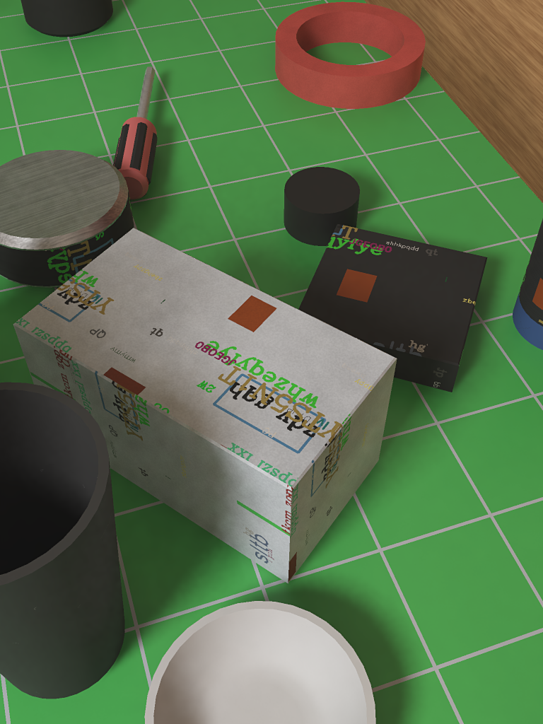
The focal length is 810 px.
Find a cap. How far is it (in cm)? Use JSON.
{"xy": [319, 203], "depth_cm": 45.3}
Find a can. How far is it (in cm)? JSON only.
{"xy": [59, 215], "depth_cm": 42.9}
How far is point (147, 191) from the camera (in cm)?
49.8
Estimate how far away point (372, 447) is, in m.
0.35
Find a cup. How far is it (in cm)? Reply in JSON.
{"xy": [80, 573], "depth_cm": 23.4}
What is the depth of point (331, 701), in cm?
29.3
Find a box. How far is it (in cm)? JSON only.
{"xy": [215, 394], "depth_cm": 30.3}
